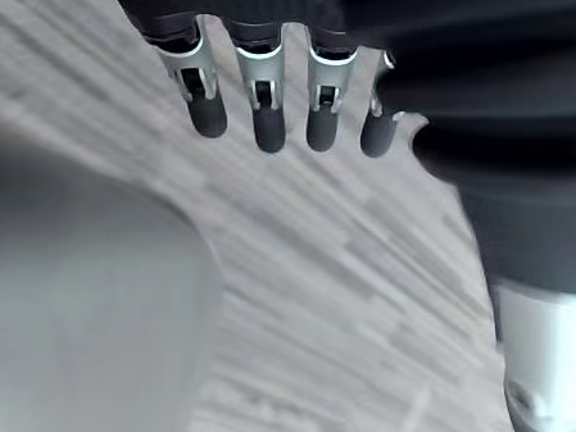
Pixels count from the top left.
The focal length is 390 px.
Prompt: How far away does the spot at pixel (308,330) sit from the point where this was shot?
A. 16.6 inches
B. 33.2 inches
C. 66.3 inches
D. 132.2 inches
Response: B

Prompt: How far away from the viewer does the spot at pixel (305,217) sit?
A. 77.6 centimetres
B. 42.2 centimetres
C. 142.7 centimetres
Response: A

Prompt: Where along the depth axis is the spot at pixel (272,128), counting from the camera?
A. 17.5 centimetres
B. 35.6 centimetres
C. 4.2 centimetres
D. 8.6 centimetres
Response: A

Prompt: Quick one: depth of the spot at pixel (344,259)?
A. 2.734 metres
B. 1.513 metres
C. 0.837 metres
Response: C

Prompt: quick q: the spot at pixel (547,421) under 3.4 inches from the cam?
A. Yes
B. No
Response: B

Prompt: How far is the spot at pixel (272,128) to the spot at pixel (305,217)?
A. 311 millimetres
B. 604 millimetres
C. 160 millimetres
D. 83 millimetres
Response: B

